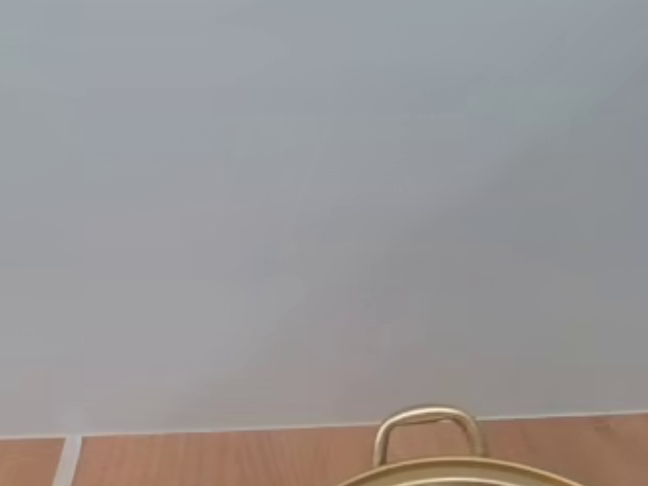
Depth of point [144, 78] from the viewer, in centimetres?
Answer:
38.6
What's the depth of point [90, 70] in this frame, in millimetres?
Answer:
382
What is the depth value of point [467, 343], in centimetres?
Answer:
47.4
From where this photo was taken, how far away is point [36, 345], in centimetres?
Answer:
45.6
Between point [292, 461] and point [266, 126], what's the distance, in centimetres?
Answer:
20.2
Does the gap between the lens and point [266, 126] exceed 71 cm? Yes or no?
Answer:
No
